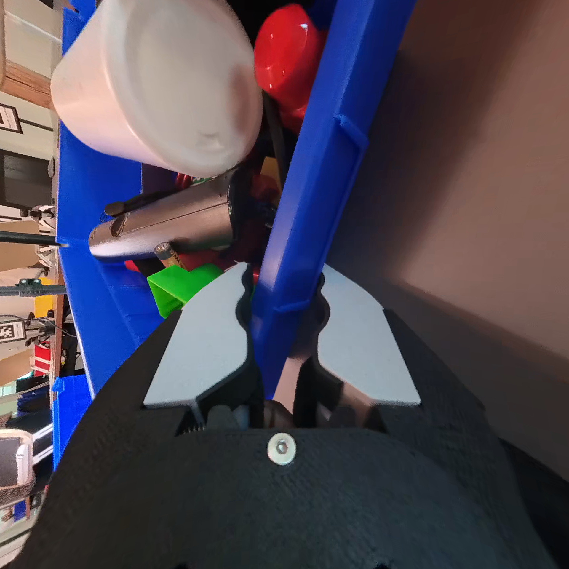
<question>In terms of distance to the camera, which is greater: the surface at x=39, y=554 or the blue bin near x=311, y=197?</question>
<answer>blue bin near x=311, y=197</answer>
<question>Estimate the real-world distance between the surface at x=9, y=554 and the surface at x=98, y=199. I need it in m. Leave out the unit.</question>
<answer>6.213</answer>
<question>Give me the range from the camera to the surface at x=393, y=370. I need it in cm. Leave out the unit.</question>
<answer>6.9</answer>
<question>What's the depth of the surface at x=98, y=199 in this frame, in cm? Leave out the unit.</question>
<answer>26.4</answer>
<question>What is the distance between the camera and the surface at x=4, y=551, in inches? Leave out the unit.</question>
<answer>131.7</answer>
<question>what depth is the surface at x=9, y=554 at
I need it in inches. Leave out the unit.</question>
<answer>132.9</answer>
